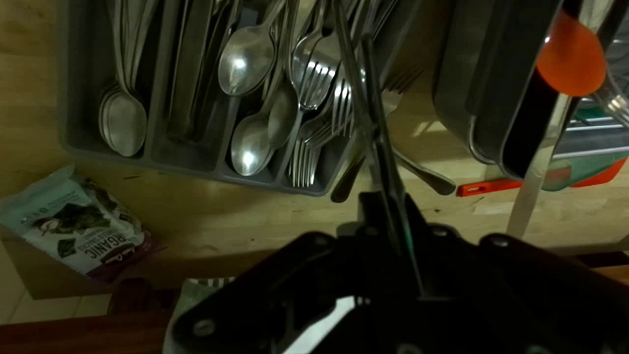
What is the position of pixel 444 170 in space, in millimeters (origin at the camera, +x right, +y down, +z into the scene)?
(170, -10, 480)

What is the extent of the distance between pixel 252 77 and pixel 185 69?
0.059 m

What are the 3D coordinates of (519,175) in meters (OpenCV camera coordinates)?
(0.161, -0.002, 0.288)

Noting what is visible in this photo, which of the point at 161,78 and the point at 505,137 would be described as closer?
the point at 505,137

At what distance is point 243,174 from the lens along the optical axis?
0.364 m

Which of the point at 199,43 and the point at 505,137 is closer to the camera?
the point at 505,137

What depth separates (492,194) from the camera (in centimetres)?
52.7

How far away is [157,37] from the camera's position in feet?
0.979

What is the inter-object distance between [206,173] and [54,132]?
0.146 meters

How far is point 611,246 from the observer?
2.226 feet

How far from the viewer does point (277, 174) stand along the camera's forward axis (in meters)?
0.373

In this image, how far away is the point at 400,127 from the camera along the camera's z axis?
0.423 metres

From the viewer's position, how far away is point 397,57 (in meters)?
0.363

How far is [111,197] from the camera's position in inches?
15.50

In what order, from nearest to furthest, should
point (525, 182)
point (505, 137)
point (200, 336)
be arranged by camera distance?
point (200, 336) < point (505, 137) < point (525, 182)

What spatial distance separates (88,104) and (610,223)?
2.599 ft

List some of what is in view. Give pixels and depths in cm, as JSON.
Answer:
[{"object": "thin dark utensil", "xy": [348, 180], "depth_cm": 45.1}]

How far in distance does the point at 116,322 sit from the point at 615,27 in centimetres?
44.6
